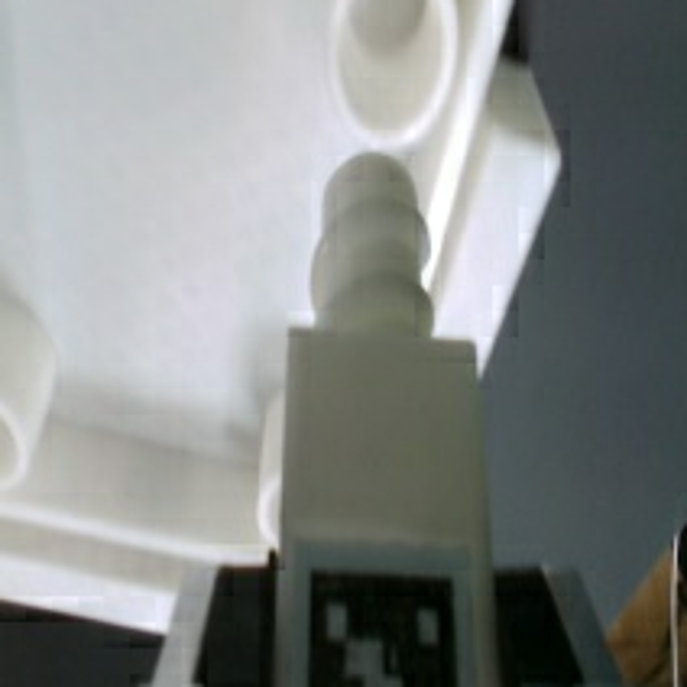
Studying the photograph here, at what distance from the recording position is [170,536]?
20.4cm

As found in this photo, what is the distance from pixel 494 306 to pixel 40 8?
0.472ft

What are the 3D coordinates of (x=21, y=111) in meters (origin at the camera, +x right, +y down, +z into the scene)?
(-0.101, -0.041, 0.160)

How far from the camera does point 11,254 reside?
18.2cm

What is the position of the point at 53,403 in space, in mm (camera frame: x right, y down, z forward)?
(-118, 14, 209)

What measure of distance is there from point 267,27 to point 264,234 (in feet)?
0.14

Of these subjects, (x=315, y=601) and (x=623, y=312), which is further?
(x=623, y=312)

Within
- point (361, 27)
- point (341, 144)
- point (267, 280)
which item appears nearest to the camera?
point (361, 27)

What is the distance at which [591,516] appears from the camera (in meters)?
0.25

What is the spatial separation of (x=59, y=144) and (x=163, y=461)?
0.08 meters

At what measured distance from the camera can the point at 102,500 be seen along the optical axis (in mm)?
203

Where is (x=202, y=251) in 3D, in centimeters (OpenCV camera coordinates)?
(-5.1, -1.9, 18.4)

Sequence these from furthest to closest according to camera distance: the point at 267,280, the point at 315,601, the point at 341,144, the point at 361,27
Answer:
the point at 267,280 → the point at 341,144 → the point at 361,27 → the point at 315,601

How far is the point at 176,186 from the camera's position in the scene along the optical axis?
173 mm

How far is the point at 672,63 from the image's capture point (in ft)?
0.53

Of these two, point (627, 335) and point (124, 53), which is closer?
point (124, 53)

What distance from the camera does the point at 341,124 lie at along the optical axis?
0.542 ft

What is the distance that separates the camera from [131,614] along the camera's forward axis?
225mm

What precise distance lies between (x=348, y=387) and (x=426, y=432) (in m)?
0.01

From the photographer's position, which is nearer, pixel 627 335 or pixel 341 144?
pixel 341 144

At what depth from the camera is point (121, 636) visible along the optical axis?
28.2 centimetres

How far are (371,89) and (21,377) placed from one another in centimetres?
13.8

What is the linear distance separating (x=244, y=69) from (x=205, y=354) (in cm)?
7.2
